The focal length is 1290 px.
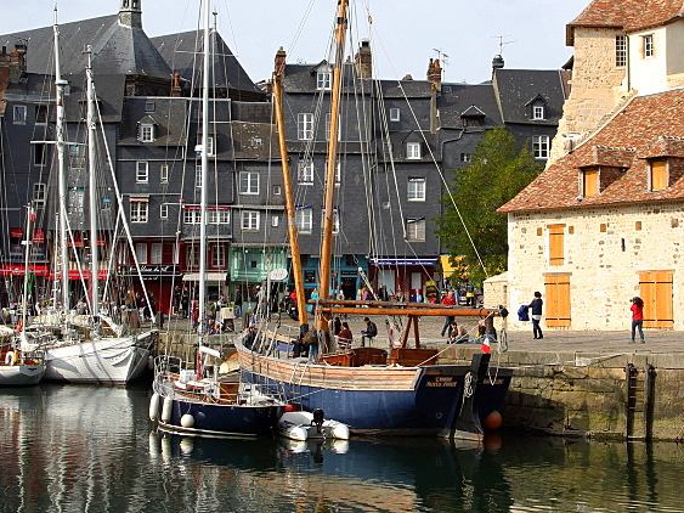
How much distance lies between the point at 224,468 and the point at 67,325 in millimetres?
23991

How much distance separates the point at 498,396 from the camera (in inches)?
1153

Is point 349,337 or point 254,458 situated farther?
point 349,337

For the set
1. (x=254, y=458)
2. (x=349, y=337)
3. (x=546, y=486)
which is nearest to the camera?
(x=546, y=486)

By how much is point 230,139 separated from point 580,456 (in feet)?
152

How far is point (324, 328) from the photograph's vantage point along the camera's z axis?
1252 inches

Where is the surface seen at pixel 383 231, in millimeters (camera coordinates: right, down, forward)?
(2167, -1304, 67468)

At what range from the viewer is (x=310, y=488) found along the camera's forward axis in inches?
949

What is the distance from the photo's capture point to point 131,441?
31044 mm

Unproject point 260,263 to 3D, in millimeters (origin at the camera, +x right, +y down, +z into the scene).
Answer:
(-4352, 345, 69822)

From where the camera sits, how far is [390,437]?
96.2 feet

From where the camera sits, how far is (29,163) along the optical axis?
71624 mm

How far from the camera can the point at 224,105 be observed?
239 feet

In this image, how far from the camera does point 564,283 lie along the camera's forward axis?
131 ft

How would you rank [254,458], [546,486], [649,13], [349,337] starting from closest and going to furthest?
1. [546,486]
2. [254,458]
3. [349,337]
4. [649,13]

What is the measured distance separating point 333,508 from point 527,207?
68.3 ft

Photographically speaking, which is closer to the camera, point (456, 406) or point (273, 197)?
point (456, 406)

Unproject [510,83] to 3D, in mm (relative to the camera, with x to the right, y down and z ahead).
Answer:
(9608, -9855, 72611)

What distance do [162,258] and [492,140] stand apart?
21013 millimetres

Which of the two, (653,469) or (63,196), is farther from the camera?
(63,196)

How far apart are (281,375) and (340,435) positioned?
2.52 meters

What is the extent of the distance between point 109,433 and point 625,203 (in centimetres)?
1591

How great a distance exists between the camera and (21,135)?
235ft
